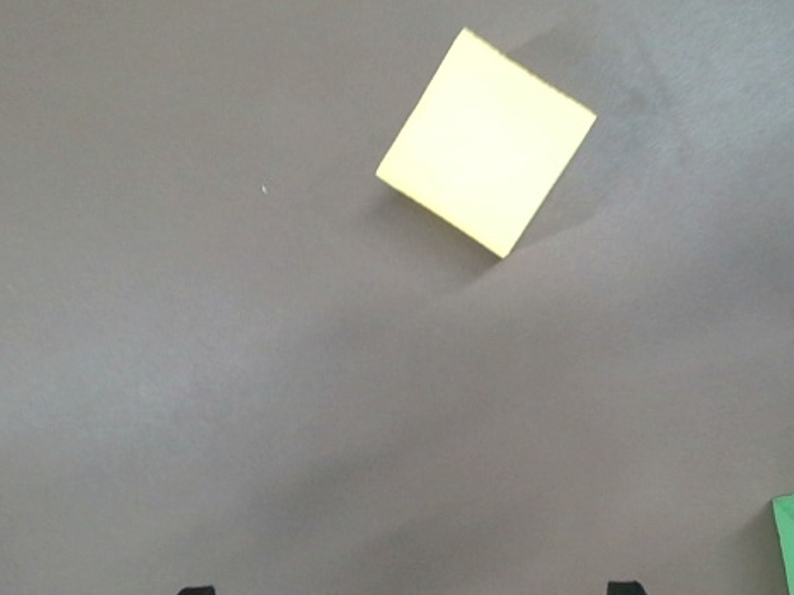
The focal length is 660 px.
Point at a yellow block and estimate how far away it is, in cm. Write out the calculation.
Position in the image: (488, 144)
Edges: (437, 215), (529, 74)
Apparent size = sqrt((529 - 437)**2 + (215 - 74)**2) = 168 px
True size ~ 6.2 cm
Depth = focal length * true size / apparent size = 660 * 6.2 / 168 = 24.4 cm
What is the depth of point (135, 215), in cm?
32.6
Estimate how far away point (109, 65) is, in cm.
31.5
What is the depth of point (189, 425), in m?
0.341
